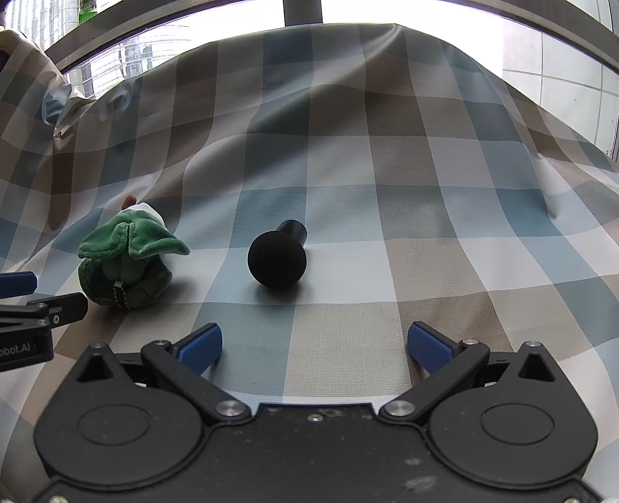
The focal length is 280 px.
[request] Which of point (283, 401) or point (106, 364) is the shorter distance from the camera?
1. point (106, 364)
2. point (283, 401)
[reply] 1
[request] Now find how far point (526, 190) is from point (283, 93).
1. 157 mm
2. 284 mm
[reply] 2
[request] What distance is point (175, 126) from the camera at?
1. 147 mm
2. 33 mm
3. 70 mm
4. 310 mm
[reply] 4
[request] Estimate how far from the lens point (526, 190) is.
1. 509 mm
2. 1092 mm
3. 238 mm
[reply] 3
[request] Report the depth value at point (283, 93).
1. 506 mm
2. 94 mm
3. 164 mm
4. 288 mm
[reply] 4
[request] What's the camera depth reading for point (311, 92)?
1. 131 mm
2. 272 mm
3. 1167 mm
4. 564 mm
[reply] 2
[request] What's the distance to point (378, 194) from the camera position?
1. 84 mm
2. 49 mm
3. 248 mm
4. 144 mm
[reply] 3
